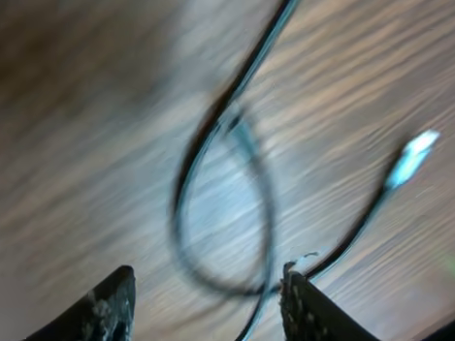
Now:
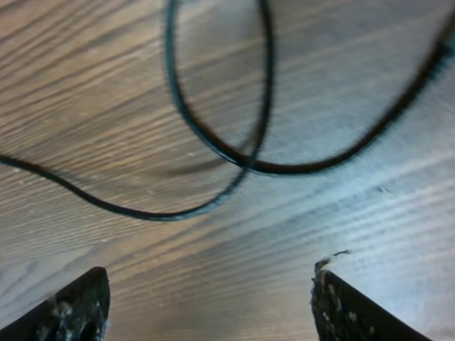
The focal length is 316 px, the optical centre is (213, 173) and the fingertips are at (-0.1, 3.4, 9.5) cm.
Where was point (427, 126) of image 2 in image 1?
[379, 223]
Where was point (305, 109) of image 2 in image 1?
[300, 237]
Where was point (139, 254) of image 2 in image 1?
out of view
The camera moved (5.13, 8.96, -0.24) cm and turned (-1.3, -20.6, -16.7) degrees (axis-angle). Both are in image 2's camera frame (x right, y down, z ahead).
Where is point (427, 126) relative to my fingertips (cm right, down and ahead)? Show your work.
Same point in image 1: (379, 223)
Lens distortion: small
Without the rotation = (379, 223) rotated by (1.3, 20.6, 16.7) degrees = (533, 309)
Shift in y = 309 - 126 = 183 px
Pixels from centre = 309 - 173 = 136 px
Depth = (focal length · move down - pixels from centre · move ahead) / shift = (316 · 8.96 - 136 · (-0.24)) / 183 = (2831.36 - (-32.64)) / 183 = 2864 / 183 = 15.7 cm
Right of the camera ≈ 10.8 cm
Down from the camera ≈ -2.4 cm
Offset = (right, down, depth) - fingertips = (10.8, -2.4, 15.7) - (-0.1, 3.4, 9.5) = (10.9, -5.8, 6.2) cm
Is that point where the fingertips would close? no
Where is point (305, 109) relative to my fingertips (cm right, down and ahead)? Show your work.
Same point in image 1: (300, 237)
Lens distortion: small
Without the rotation = (300, 237) rotated by (1.3, 20.6, 16.7) degrees = (412, 284)
Shift in y = 284 - 109 = 175 px
Pixels from centre = 284 - 173 = 111 px
Depth = (focal length · move down - pixels from centre · move ahead) / shift = (316 · 8.96 - 111 · (-0.24)) / 175 = (2831.36 - (-26.64)) / 175 = 2858 / 175 = 16.3 cm
Right of the camera = (x - centre x) · depth / focal length = (305 - 213) · 16.3 / 316 = 4.7 cm
Down from the camera = (y - centre y) · depth / focal length = (109 - 173) · 16.3 / 316 = -3.3 cm
Offset = (right, down, depth) - fingertips = (4.7, -3.3, 16.3) - (-0.1, 3.4, 9.5) = (4.8, -6.7, 6.8) cm
Is that point where the fingertips would close? no
